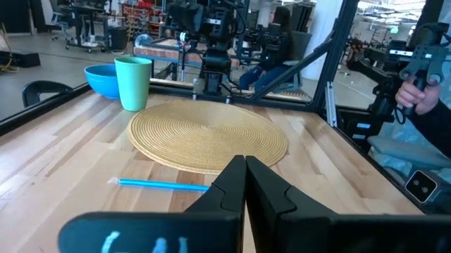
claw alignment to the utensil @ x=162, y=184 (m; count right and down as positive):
(-0.110, 0.144)
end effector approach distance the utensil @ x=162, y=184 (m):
0.202
